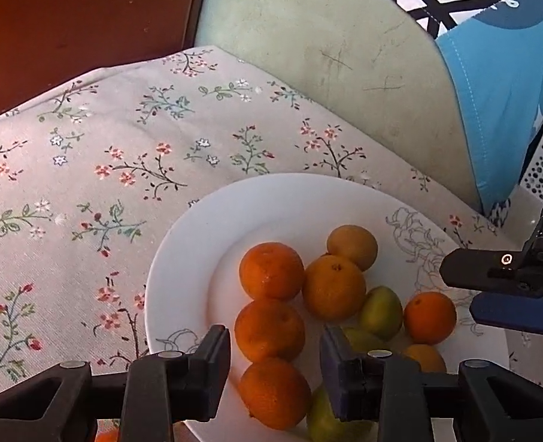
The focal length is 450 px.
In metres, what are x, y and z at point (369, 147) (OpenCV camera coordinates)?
(0.077, -0.058, 0.345)

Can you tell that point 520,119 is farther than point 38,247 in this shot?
Yes

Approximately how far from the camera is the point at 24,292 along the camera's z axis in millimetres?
202

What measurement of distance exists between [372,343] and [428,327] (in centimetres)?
4.0

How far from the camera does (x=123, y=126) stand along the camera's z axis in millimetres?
303

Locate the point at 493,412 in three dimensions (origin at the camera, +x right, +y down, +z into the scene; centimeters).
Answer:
(4.1, 3.6, 7.0)

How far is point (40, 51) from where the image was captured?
0.29m

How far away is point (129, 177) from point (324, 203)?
126mm

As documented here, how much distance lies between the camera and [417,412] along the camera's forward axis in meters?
0.08

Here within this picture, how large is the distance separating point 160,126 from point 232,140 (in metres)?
0.06

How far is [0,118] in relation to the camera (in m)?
0.29

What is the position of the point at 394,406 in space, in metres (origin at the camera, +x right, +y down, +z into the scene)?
(0.024, 0.036, 0.080)

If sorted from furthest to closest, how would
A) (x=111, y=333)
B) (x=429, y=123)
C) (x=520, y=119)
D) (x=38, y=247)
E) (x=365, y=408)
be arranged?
1. (x=429, y=123)
2. (x=520, y=119)
3. (x=38, y=247)
4. (x=111, y=333)
5. (x=365, y=408)

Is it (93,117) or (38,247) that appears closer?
(38,247)

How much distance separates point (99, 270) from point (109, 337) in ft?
0.13

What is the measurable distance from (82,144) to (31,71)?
0.08 metres

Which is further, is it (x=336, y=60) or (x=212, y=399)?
(x=336, y=60)

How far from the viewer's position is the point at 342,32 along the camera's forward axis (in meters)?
0.34

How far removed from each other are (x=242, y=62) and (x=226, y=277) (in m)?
0.24

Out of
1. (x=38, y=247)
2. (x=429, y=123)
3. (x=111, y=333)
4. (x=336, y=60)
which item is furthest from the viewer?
(x=336, y=60)

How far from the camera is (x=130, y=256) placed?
237 mm

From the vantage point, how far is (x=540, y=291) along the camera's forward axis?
0.497ft

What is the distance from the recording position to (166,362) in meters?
0.10
